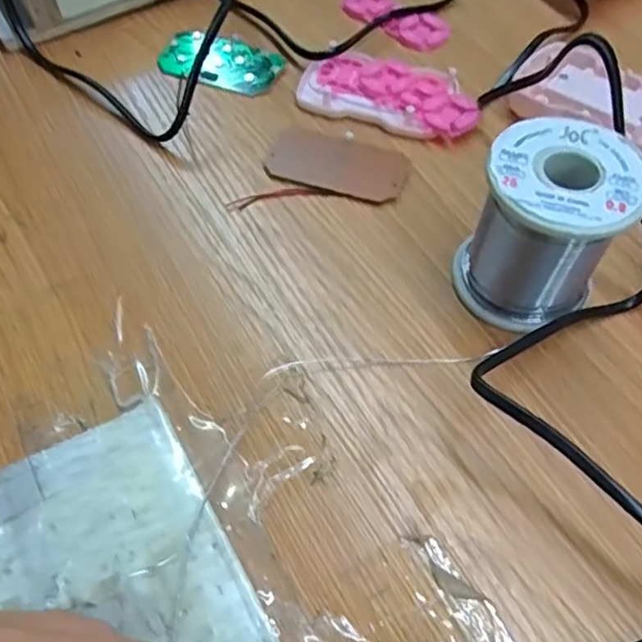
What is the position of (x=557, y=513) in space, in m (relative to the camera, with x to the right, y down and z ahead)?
(0.093, 0.077, 0.239)

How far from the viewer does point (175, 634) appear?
7.84 inches

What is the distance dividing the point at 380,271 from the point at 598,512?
0.474 ft

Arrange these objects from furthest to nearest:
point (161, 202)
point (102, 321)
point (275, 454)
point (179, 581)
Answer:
point (161, 202) > point (102, 321) > point (275, 454) > point (179, 581)

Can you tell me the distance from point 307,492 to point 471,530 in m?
0.065

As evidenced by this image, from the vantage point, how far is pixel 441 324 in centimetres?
29.0

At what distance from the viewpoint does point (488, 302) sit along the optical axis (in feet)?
0.980

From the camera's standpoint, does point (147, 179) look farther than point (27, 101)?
No

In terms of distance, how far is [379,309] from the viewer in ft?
0.976

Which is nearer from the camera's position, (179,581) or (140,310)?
(179,581)

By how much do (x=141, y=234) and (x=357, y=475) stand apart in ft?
0.548

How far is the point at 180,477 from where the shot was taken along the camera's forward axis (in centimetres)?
23.6

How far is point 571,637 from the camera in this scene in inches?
8.27

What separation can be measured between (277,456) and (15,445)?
0.110 metres

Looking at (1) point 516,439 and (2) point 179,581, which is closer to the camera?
(2) point 179,581

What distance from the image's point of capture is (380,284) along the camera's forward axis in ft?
1.002

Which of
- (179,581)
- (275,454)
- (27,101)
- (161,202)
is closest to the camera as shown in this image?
(179,581)

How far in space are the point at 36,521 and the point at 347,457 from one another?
12.4 centimetres

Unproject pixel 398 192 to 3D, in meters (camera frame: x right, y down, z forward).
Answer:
(0.039, -0.063, 0.340)

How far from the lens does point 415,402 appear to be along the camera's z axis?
267 millimetres

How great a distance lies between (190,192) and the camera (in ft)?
1.129

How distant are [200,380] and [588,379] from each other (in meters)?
0.168

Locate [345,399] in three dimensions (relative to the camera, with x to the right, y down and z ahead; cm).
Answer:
(1.0, 3.6, 26.6)
